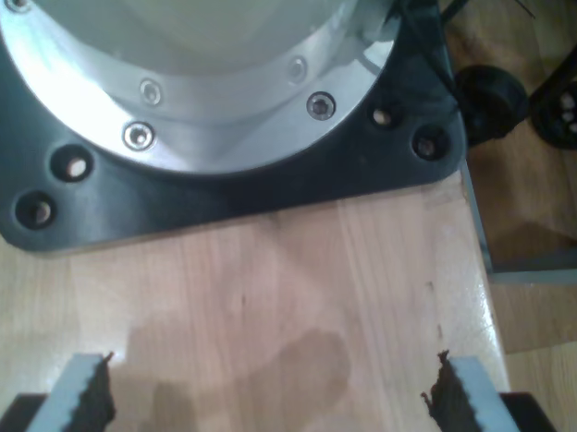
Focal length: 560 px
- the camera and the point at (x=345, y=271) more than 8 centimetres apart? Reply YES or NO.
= YES
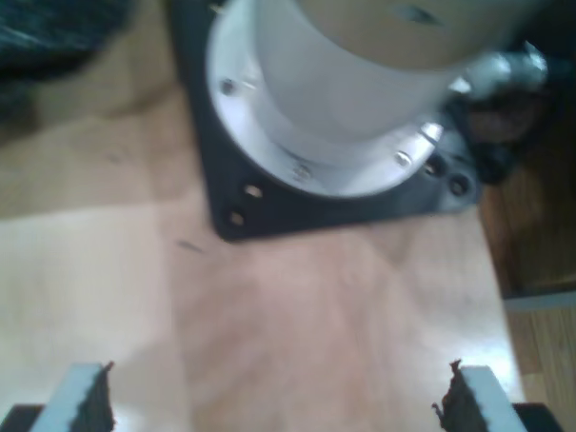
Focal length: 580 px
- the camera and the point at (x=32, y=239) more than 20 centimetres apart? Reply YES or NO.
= YES
